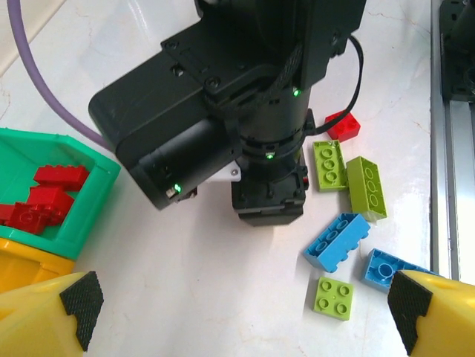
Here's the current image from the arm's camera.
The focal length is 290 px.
The blue brick located at (329,249) — how far ahead of the fingertips along the approach axis? (Unit: centimetres)
Answer:
15.0
Tell me the along-axis distance from the gripper's tips to the long blue lego located at (383,264). (Unit: centimetres)
Answer:
14.4
Looking down the gripper's axis, how far ahead of the tips is the yellow bin located at (25,265)? (Unit: centimetres)
Answer:
19.3
what sideways move puts the gripper in line with the long blue lego located at (383,264)? (Unit: centimetres) Positive means right.
Answer:
+13.5
